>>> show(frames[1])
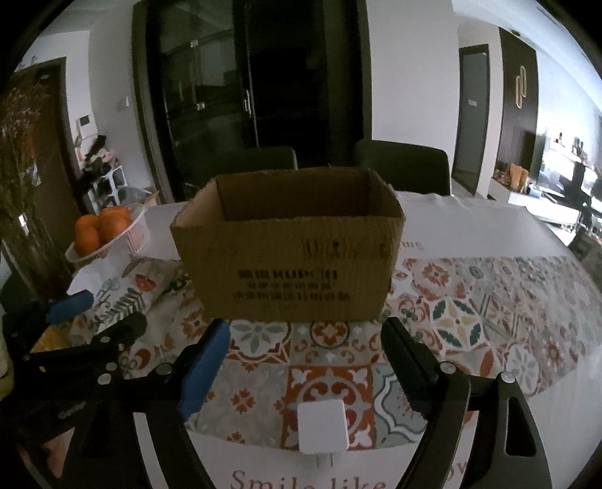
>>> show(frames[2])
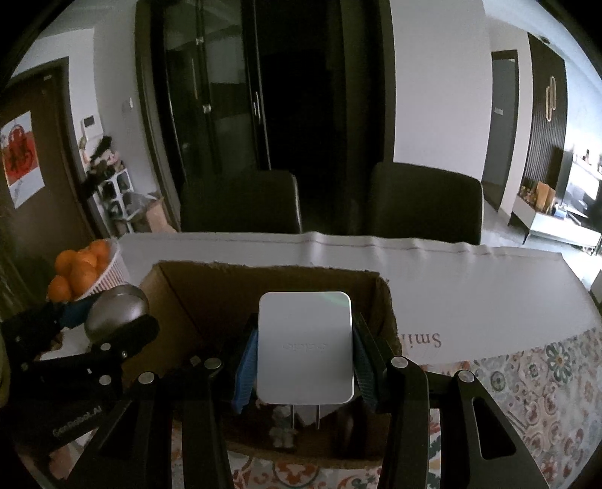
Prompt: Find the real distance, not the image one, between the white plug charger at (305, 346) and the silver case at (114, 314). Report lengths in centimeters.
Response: 13.1 cm

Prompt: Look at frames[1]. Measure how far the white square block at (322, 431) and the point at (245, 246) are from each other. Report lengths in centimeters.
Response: 18.7 cm

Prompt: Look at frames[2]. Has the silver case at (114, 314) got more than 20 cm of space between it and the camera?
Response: no

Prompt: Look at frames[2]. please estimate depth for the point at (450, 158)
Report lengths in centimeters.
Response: 103.0 cm

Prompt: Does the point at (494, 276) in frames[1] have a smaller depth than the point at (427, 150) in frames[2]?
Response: yes

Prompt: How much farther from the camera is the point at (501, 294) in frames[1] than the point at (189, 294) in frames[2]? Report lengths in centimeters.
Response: 4.7 cm

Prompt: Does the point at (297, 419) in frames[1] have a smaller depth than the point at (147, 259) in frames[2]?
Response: yes

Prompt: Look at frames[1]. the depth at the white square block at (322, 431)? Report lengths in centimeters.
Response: 16.5 cm

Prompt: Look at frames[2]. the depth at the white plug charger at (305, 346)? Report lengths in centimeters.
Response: 9.7 cm

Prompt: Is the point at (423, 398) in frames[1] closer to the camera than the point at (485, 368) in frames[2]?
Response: yes

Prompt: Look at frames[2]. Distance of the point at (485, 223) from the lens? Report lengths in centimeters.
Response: 189.1 cm

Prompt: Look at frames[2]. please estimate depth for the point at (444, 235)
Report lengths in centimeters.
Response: 58.7 cm

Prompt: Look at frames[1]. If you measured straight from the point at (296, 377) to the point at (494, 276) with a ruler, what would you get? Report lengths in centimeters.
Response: 38.0 cm

